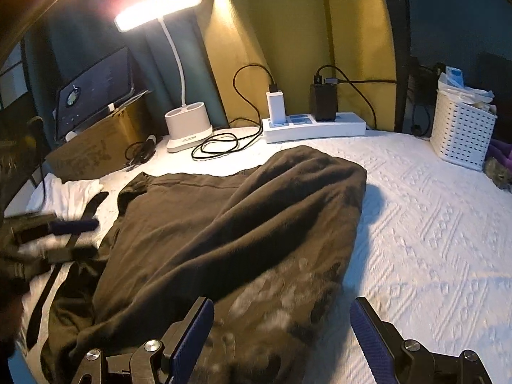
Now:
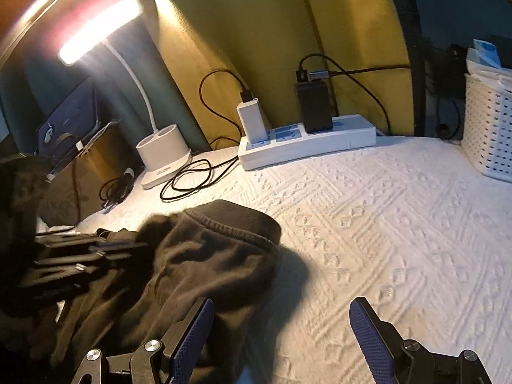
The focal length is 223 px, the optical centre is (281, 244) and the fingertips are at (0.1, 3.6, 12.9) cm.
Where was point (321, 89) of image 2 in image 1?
[332, 90]
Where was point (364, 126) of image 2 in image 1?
[357, 121]
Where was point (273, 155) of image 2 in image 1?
[290, 133]
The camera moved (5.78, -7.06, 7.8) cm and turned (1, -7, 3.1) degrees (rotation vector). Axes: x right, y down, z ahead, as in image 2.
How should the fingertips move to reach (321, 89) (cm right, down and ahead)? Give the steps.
Same point in image 1: (332, 90)
Lens distortion: too large to triangulate
Estimated depth: about 21.6 cm
Right of the camera: about 4.8 cm
Down from the camera: about -18.6 cm
Offset = (right, down, depth) - fingertips = (4.8, -18.6, 21.6) - (0.1, 3.6, 12.9) = (4.7, -22.2, 8.7) cm
Between the fingers? no
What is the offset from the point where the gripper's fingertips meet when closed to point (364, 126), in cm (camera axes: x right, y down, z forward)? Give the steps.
Same point in image 1: (357, 121)
Lens distortion: too large to triangulate
Estimated depth: about 24.9 cm
Right of the camera: about 10.8 cm
Down from the camera: about -15.6 cm
Offset = (right, down, depth) - fingertips = (10.8, -15.6, 24.9) - (0.1, 3.6, 12.9) = (10.7, -19.2, 12.0) cm
Between the fingers? no
